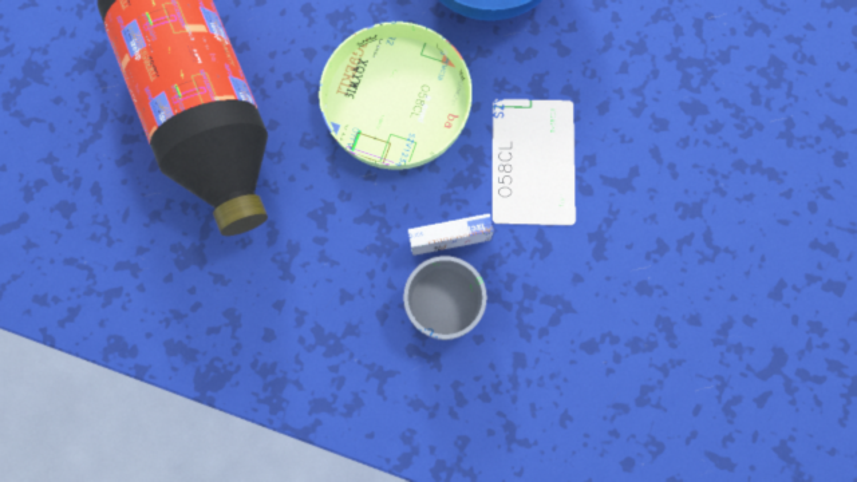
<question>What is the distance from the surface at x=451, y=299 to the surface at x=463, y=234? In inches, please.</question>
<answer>~1.8 inches.</answer>
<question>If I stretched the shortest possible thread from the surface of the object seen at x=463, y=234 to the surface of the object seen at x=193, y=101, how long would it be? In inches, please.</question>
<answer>~3.4 inches.</answer>
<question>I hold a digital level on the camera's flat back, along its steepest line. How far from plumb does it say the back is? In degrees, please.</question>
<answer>~79°.</answer>
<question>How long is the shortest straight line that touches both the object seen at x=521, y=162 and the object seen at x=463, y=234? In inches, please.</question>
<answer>~0.2 inches.</answer>
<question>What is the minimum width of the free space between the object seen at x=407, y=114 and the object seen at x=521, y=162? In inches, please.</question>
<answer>~0.7 inches.</answer>
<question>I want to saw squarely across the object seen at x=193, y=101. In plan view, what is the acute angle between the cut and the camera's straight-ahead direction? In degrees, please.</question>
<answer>~66°.</answer>
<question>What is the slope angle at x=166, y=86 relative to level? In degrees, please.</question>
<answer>~11°.</answer>
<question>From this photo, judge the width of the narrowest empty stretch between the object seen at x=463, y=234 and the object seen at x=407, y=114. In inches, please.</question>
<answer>~1.8 inches.</answer>
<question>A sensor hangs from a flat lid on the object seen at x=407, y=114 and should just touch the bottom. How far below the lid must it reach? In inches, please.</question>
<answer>~0.6 inches.</answer>
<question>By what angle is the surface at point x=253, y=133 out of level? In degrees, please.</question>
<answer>~68°.</answer>
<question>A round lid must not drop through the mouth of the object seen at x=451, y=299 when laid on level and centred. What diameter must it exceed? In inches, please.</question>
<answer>~1.8 inches.</answer>
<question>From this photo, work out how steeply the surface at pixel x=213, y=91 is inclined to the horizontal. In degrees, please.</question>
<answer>~30°.</answer>
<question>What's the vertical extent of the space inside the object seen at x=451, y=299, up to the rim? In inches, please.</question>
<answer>~1.2 inches.</answer>
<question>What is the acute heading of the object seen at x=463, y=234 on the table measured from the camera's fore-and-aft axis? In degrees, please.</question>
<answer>~81°.</answer>
